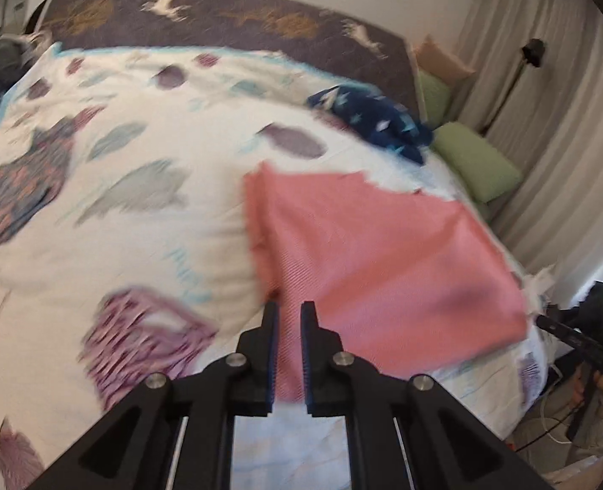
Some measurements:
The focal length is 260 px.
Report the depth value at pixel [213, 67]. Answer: 65.4 centimeters
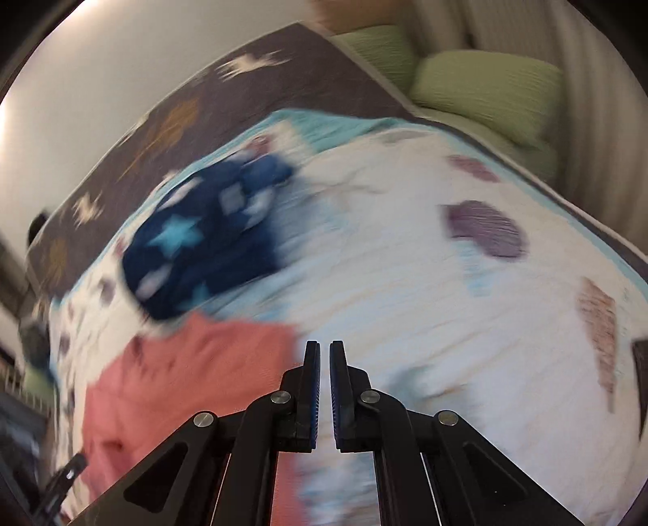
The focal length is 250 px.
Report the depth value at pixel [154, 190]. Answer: 63.2 centimeters
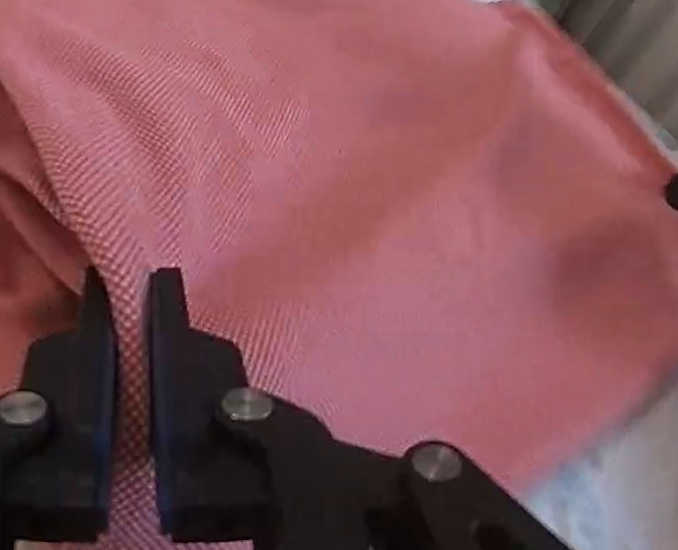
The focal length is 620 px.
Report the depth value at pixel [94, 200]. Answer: 12.9 centimeters
